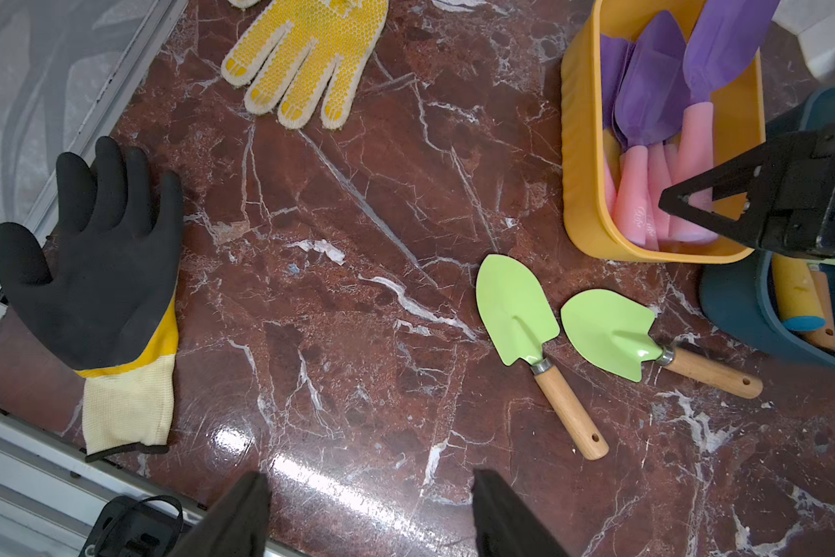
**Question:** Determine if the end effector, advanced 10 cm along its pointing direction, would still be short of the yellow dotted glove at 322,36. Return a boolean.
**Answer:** true

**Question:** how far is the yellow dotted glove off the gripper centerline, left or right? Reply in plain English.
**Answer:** I'd say 4.5 cm to the left.

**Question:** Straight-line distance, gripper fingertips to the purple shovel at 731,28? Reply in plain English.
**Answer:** Close to 41.1 cm.

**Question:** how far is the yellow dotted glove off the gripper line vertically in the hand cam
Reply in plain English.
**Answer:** Jog 15.4 cm up.

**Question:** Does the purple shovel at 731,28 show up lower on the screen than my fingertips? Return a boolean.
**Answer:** False.

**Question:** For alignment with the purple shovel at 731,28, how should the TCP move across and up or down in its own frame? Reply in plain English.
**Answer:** Go 28.3 cm to the right and 14.6 cm up.

